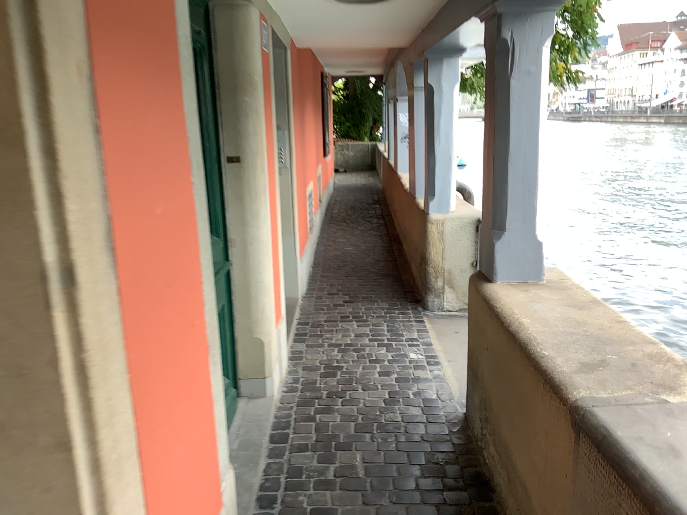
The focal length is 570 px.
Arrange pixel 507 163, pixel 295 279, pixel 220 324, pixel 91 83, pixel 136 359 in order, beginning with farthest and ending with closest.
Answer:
pixel 295 279 → pixel 220 324 → pixel 507 163 → pixel 136 359 → pixel 91 83

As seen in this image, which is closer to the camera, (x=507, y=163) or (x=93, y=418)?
(x=93, y=418)

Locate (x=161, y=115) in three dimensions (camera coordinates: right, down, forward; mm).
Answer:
(-379, -305, 1223)

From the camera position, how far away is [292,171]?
14.1ft

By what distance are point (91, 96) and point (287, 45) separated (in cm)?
344

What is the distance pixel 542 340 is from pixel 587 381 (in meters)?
0.29

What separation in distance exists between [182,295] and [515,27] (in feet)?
5.72

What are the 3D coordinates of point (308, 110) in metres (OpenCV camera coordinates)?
(-0.25, -1.28, 4.95)

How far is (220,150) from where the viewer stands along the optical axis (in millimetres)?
2436

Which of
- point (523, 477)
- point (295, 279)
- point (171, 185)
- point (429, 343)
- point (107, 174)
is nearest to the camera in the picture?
point (107, 174)

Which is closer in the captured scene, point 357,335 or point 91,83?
point 91,83

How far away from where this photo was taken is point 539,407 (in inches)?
65.8

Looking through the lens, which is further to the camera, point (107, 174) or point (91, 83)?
point (107, 174)

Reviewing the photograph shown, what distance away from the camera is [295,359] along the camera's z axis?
3.56 meters

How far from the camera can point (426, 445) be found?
257 cm

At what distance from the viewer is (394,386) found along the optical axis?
3.16 metres

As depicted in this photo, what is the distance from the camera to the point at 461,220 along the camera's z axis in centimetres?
426

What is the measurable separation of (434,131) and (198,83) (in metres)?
2.32

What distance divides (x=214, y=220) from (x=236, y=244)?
107cm

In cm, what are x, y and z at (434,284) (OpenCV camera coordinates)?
(75, 21, 442)

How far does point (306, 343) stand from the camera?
3.82 metres

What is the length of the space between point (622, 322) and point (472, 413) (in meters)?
0.94

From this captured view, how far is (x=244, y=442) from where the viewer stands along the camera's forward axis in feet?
8.16
